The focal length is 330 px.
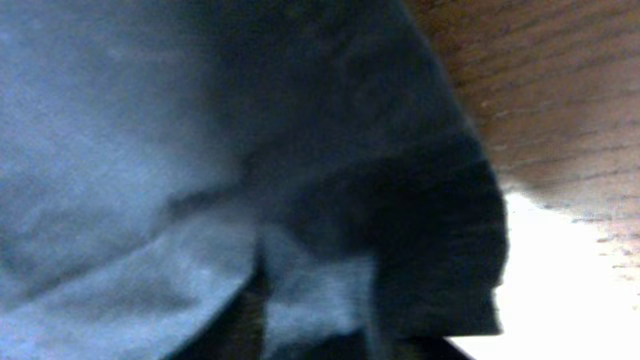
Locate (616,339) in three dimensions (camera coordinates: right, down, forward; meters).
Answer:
(0.077, 0.041, 0.083)

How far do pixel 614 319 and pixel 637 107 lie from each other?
0.06 meters

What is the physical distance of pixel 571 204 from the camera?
0.233 feet

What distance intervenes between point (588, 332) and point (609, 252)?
27mm

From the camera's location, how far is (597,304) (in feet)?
0.26

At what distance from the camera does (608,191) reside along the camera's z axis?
0.221 feet

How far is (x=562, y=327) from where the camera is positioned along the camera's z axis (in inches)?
3.40

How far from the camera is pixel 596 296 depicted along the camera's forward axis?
0.261ft

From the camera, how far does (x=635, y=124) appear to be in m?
0.06

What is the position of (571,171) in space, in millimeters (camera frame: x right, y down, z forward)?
(54, -2, 68)

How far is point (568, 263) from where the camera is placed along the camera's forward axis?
0.08 meters

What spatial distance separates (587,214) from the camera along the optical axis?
0.233 feet

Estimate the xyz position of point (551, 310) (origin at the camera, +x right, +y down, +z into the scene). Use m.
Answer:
(0.062, 0.035, 0.085)

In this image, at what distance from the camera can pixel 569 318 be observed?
8.5 centimetres
